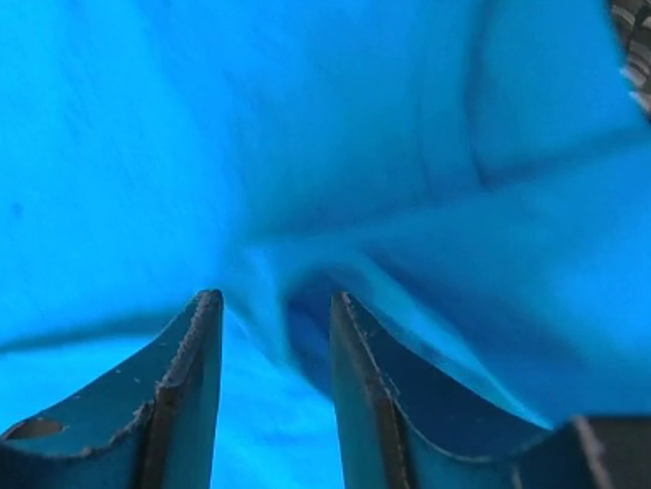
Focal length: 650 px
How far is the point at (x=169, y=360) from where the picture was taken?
0.101 metres
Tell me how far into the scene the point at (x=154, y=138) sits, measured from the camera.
0.215 metres
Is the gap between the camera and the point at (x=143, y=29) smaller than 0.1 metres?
No
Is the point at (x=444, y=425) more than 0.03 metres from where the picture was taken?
Yes
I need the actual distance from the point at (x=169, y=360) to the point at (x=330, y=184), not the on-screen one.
0.112 metres
